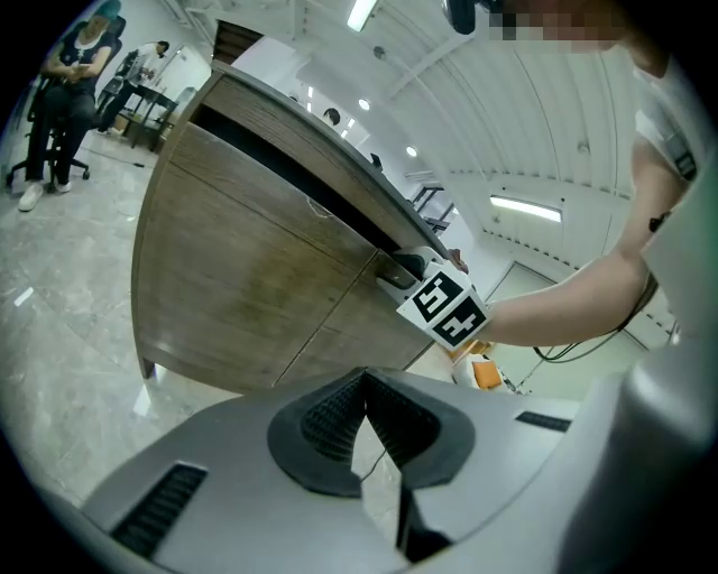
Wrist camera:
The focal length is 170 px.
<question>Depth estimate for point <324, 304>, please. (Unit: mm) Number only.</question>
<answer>323</answer>
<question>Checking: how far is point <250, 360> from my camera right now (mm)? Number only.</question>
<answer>332</answer>
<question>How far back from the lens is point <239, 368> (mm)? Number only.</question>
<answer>333</answer>
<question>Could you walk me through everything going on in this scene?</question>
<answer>A wide, fisheye view shows a brown wooden cabinet tilted across the frame, with a dark gripper in the foreground. On the right, a person reaches out an arm toward the cabinet, where there is a white device with black-and-white square markers. In the background, someone sits on an office chair and another person stands near a dark table, in a bright room with a shiny tiled floor and ceiling lights.</answer>
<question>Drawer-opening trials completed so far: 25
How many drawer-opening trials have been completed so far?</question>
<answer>25 trials</answer>
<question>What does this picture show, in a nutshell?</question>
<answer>It shows a gripper's fisheye view of a wooden cabinet in a bright indoor room, with a person's arm reaching in and other people in the background.</answer>
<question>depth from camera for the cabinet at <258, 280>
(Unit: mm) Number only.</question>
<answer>256</answer>
